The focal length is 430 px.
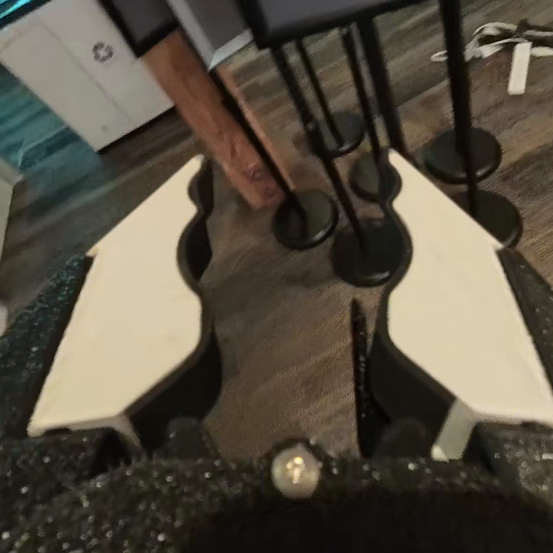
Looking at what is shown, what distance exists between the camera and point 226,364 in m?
1.394

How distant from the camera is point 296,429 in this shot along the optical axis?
3.997ft

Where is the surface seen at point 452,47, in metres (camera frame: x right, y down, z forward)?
(0.337, -0.433, 0.724)

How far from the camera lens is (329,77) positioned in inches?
73.58

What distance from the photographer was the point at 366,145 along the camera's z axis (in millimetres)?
1572

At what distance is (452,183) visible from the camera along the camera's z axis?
134.0 cm

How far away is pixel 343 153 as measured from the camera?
1.572 metres

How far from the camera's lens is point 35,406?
0.069 metres

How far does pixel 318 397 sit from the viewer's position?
1232 mm

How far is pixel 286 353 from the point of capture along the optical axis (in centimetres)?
132.9
